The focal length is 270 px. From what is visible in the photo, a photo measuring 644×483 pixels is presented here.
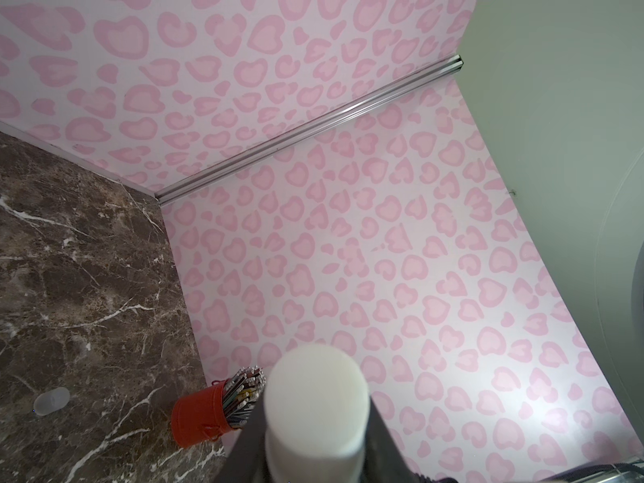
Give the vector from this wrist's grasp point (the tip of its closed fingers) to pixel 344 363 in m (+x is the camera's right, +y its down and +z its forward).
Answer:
(0.010, -0.023, -0.028)

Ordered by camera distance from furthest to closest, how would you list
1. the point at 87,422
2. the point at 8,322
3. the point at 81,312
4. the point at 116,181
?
the point at 116,181
the point at 81,312
the point at 87,422
the point at 8,322

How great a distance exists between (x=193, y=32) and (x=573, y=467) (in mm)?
1180

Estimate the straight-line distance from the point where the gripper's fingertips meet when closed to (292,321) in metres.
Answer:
0.690

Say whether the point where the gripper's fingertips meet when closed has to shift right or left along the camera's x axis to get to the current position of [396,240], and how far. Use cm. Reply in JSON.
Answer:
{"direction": "right", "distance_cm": 21.0}

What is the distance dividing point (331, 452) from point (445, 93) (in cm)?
93.5

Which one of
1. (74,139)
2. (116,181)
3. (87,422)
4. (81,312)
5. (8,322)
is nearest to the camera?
(8,322)

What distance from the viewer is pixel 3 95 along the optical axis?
0.398 metres

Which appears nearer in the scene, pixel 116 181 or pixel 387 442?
pixel 387 442

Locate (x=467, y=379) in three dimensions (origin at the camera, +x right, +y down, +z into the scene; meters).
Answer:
(0.371, 0.332, 0.709)

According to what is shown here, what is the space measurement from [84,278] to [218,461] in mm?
489

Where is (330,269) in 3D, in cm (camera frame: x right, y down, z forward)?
(2.2, 7.5, 77.0)

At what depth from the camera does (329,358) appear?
67 mm

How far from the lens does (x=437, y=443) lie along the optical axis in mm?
692

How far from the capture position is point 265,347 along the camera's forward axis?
2.481 feet

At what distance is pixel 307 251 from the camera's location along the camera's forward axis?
0.781m

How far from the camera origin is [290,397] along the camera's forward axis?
6.2cm

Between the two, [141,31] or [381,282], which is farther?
[381,282]

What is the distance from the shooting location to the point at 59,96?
1.431ft

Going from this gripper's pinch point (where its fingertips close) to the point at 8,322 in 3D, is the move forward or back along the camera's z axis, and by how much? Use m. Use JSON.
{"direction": "forward", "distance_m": 0.241}

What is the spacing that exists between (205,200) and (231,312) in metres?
0.328

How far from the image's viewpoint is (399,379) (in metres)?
0.721

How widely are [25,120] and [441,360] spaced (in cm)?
99.5

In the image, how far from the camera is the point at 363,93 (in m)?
0.774

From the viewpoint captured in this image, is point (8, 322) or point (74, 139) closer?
point (8, 322)

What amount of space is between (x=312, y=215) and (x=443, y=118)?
0.461m

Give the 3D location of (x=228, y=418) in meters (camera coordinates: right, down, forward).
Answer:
(-0.184, 0.323, 0.520)
